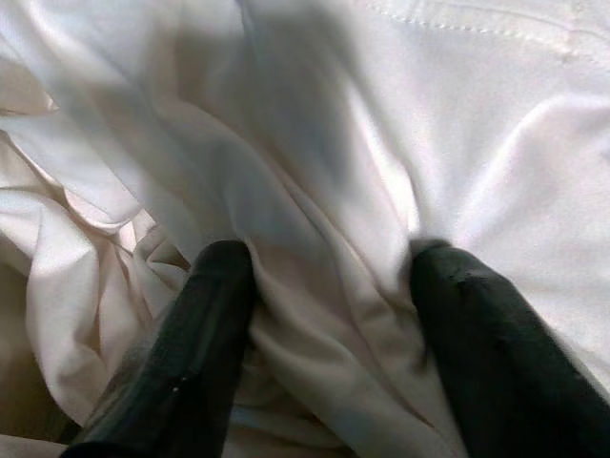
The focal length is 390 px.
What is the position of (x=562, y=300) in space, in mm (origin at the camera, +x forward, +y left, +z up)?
(95, -64, -19)

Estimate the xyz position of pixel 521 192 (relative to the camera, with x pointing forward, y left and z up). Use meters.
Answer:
(0.093, -0.053, 0.008)

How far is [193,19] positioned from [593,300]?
0.118 metres

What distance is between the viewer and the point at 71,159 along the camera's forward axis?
0.360 feet

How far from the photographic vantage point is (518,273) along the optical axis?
0.096 metres

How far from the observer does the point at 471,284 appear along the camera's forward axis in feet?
0.247

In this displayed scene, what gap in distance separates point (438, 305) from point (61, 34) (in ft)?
0.373

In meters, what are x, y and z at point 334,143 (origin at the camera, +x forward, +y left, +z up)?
(0.086, -0.007, 0.018)

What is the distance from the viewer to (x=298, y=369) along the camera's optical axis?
0.079 meters

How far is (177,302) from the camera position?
71mm

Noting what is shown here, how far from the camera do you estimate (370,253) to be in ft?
0.293

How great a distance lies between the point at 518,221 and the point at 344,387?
0.194ft

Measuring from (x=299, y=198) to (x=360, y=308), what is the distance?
0.095 ft

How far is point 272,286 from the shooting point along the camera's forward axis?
0.087m

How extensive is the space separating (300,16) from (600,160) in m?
0.074

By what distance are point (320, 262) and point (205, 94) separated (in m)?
0.051

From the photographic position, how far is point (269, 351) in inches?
3.23

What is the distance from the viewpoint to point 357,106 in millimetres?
84
